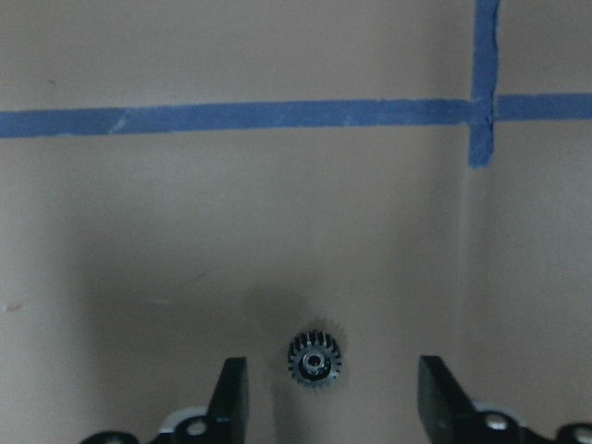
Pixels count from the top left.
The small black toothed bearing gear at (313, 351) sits 1.8 centimeters from the gripper's fingertips.
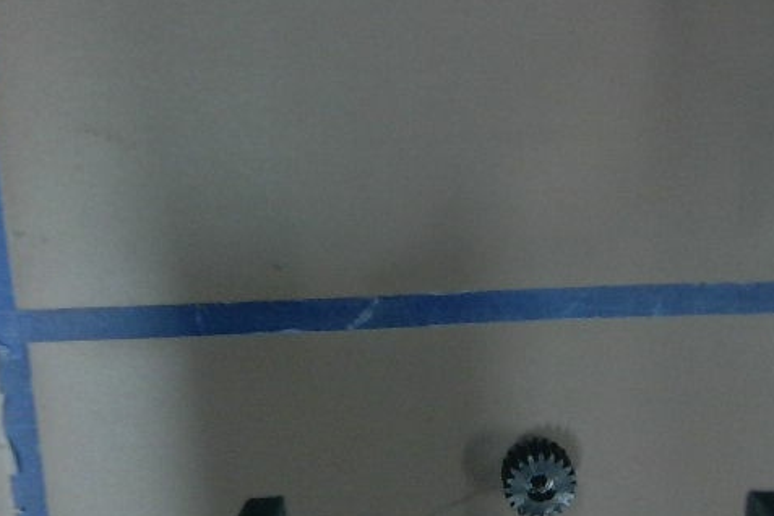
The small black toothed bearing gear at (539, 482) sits 7.3 centimeters from the gripper's fingertips.
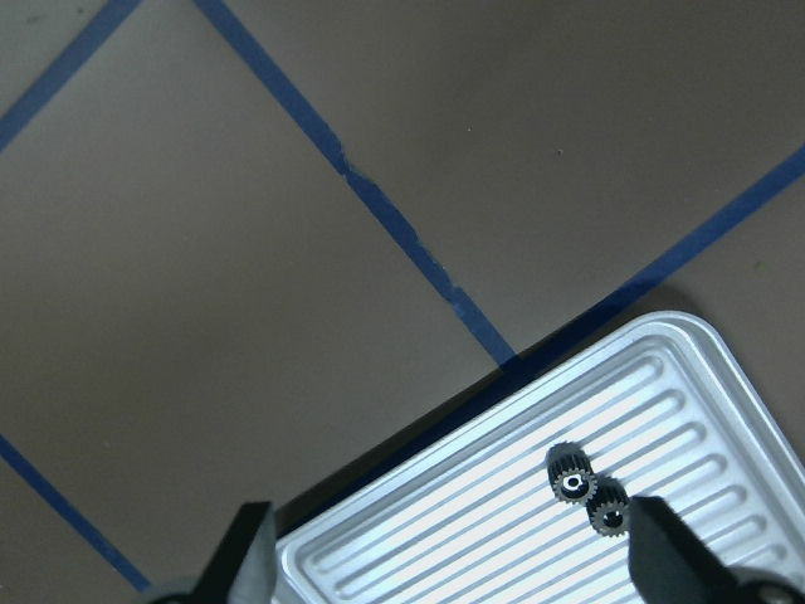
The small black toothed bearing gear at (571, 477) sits 14.0 centimeters from the gripper's fingertips.
